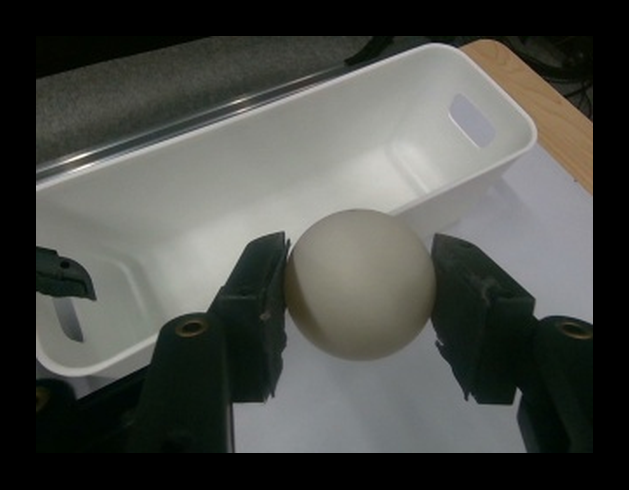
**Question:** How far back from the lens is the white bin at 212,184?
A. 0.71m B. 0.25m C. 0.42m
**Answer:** B.

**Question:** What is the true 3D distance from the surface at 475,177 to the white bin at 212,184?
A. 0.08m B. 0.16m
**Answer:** B.

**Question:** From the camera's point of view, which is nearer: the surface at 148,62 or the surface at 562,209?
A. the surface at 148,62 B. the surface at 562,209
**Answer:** B.

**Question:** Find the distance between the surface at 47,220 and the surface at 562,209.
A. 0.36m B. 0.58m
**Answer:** A.

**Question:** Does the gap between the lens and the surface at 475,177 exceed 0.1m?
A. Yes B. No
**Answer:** A.

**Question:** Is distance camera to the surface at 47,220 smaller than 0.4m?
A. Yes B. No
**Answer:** A.

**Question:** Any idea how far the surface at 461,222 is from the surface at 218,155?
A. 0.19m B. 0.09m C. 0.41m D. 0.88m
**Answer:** A.

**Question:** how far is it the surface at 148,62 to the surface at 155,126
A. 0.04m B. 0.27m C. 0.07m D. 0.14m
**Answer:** B.

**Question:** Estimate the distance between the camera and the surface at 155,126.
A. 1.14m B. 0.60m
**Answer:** A.

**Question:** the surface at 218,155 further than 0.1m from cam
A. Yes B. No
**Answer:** A.

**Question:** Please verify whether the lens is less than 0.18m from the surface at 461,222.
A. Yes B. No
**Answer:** B.

